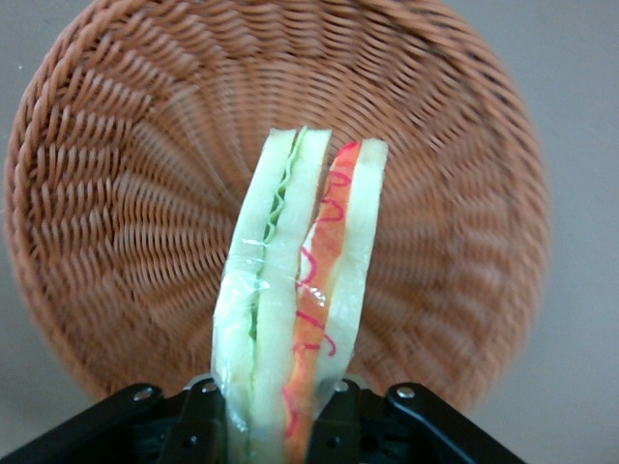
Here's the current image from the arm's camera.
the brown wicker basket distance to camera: 239 millimetres
